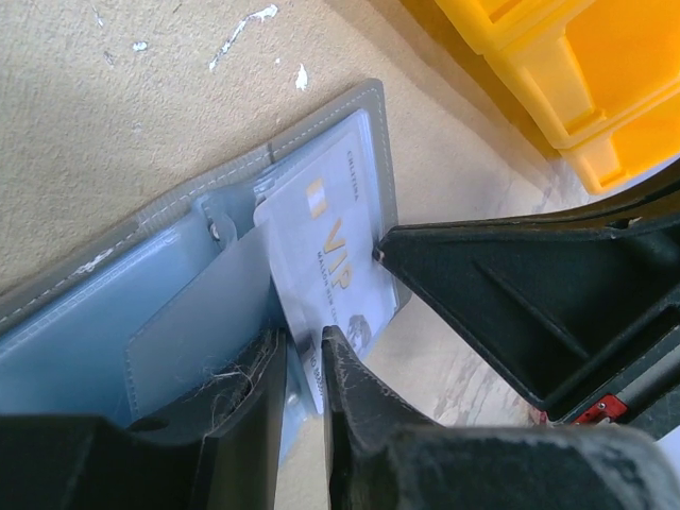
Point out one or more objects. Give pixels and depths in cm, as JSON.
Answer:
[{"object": "yellow three-part bin", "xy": [604, 74], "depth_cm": 24.7}]

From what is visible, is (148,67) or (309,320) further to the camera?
(309,320)

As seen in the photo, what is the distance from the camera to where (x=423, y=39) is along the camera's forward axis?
0.629 ft

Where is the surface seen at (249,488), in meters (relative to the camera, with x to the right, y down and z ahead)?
(-0.015, 0.039, 0.075)

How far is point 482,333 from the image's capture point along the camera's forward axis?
16.5cm

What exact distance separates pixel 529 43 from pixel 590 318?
10.4 centimetres

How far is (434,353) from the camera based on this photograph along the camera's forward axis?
10.17 inches

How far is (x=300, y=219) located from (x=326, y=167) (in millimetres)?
20

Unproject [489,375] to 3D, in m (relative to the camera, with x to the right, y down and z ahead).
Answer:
(0.111, 0.090, 0.341)

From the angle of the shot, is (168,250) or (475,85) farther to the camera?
(475,85)

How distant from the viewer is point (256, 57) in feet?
0.424

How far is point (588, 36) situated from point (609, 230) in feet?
0.556

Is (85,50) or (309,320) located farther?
(309,320)

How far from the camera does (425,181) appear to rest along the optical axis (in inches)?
8.45

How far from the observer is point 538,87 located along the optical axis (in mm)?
207

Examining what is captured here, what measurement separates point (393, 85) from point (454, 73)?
50 mm

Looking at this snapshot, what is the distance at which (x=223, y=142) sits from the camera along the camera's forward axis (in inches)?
4.97

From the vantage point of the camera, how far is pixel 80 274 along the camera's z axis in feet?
0.335
